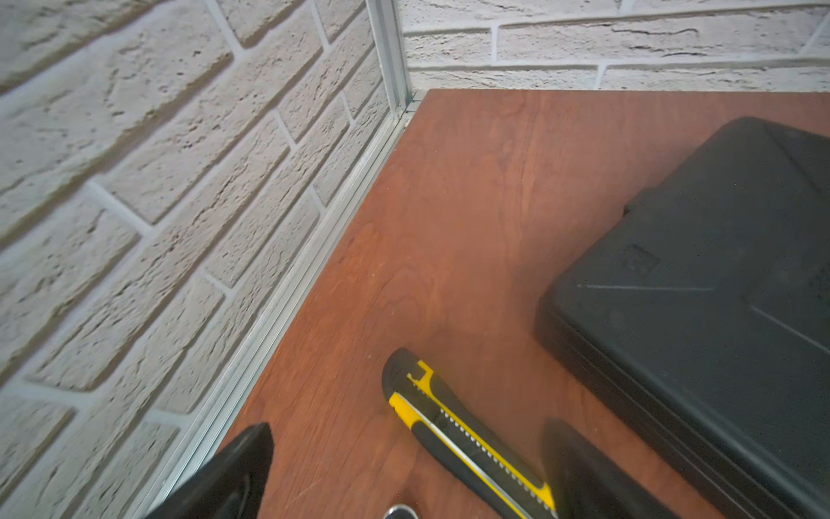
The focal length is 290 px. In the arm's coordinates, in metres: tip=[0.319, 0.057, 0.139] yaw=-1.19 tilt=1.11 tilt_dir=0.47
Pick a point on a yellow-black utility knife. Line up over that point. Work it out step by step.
Yellow-black utility knife: pixel (463, 431)
Going straight down, the gripper lands at: (441, 462)
Error right in the image ~ 0.015 m
Error up in the image ~ 0.017 m
Image right, in the arm's axes = (cos(yaw), sin(yaw)) = (cos(-1.19), sin(-1.19)) = (0.372, -0.928)
Image up, in the arm's axes = (-sin(yaw), cos(yaw)) = (0.928, 0.372)
Move = error right * image right + error up * image up = 0.015 * (0.372, -0.928) + 0.017 * (0.928, 0.372) = (0.021, -0.008) m
Goal = tip + move = (0.319, 0.057) + (0.021, -0.008) = (0.340, 0.049) m
Distance to move = sqrt(0.021**2 + (-0.008)**2) = 0.022 m
Lined up to begin with (within 0.02 m)? 0.022 >= 0.02, so no
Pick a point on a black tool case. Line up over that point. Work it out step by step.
Black tool case: pixel (717, 291)
Going straight down, the gripper lands at: (441, 462)
Error right in the image ~ 0.166 m
Error up in the image ~ 0.069 m
Image right, in the arm's axes = (cos(yaw), sin(yaw)) = (cos(-1.19), sin(-1.19)) = (0.372, -0.928)
Image up, in the arm's axes = (-sin(yaw), cos(yaw)) = (0.928, 0.372)
Move = error right * image right + error up * image up = 0.166 * (0.372, -0.928) + 0.069 * (0.928, 0.372) = (0.126, -0.128) m
Goal = tip + move = (0.319, 0.057) + (0.126, -0.128) = (0.445, -0.071) m
Distance to move = sqrt(0.126**2 + (-0.128)**2) = 0.180 m
Lined up to begin with (within 0.02 m)? 0.180 >= 0.02, so no
